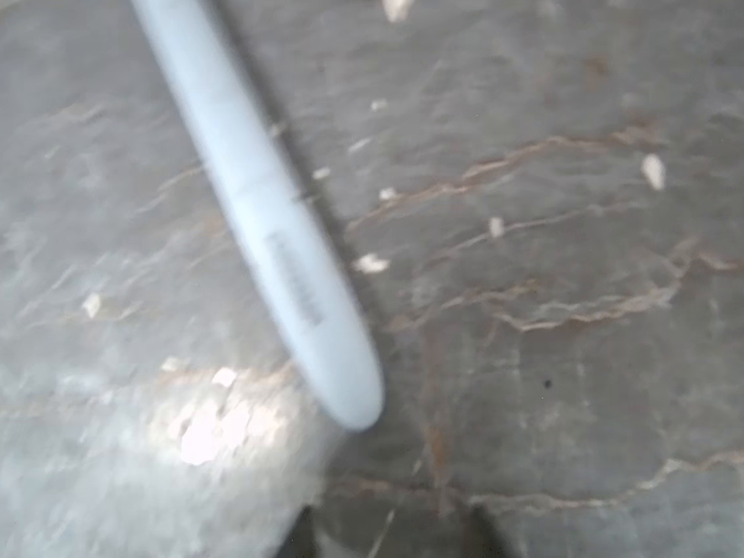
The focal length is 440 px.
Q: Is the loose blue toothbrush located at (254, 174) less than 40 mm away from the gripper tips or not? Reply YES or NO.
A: NO
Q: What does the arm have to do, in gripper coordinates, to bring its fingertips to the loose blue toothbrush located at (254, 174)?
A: 30 mm to the left; 65 mm up; 25 mm forward
